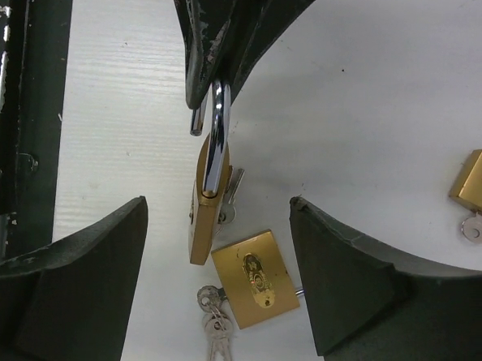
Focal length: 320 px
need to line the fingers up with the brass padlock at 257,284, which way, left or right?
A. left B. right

B

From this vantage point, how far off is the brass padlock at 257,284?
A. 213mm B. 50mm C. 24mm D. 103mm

A

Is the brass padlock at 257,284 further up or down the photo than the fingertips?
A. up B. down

B

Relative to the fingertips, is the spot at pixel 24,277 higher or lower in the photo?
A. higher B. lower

B

